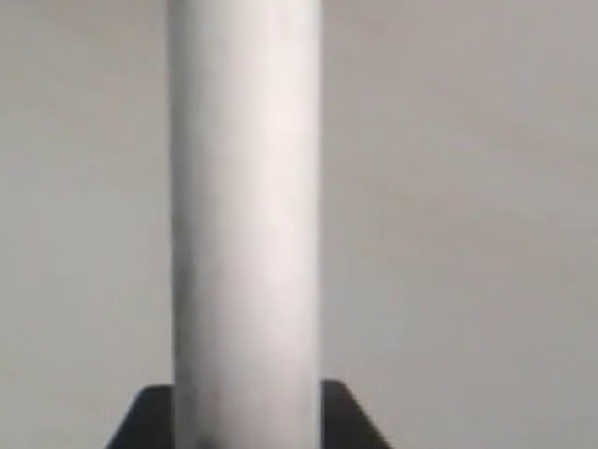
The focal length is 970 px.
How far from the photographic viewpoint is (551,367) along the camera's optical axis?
11.89 inches

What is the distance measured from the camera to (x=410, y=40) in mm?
293

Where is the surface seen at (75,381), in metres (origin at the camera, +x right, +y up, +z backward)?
(-0.073, -0.051, -0.316)

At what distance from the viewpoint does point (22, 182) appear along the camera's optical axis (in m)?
0.309

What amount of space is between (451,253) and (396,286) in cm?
2.0

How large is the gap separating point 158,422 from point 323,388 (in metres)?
0.021

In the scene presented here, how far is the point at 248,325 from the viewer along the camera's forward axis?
0.080 m

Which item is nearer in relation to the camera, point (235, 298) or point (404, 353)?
point (235, 298)

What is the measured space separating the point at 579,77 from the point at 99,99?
14.5cm

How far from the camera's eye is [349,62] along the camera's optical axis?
11.62 inches

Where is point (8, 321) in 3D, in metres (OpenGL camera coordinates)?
(-0.096, -0.032, -0.316)

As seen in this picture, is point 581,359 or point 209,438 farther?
point 581,359

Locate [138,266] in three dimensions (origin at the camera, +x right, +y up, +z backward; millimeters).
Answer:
(-52, -14, -309)

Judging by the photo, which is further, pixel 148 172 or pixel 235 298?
pixel 148 172

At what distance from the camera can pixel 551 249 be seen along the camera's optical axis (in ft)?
0.975

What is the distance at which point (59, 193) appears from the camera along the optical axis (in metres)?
0.308

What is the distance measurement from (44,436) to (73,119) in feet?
0.347

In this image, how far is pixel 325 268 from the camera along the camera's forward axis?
304 millimetres

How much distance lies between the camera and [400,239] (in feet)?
0.987

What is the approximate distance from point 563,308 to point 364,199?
0.220 feet
